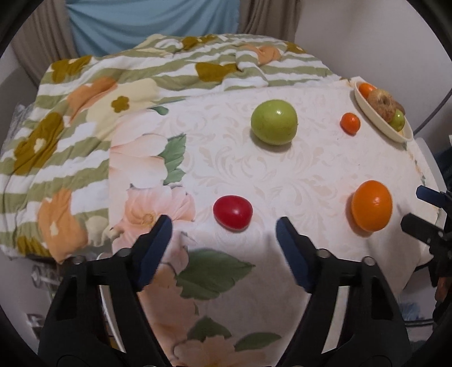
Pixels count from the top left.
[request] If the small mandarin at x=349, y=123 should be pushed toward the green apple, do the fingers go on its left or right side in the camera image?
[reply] Right.
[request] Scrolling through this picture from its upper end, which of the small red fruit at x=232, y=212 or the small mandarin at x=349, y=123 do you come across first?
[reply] The small mandarin.
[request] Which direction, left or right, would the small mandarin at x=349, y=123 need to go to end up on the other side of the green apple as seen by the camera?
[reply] Left.
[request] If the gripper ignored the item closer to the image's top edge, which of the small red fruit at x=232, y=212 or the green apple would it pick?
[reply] The small red fruit.
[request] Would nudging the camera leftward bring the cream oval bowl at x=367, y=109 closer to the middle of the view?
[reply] No.
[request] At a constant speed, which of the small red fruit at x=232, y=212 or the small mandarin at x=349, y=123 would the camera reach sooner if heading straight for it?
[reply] The small red fruit.
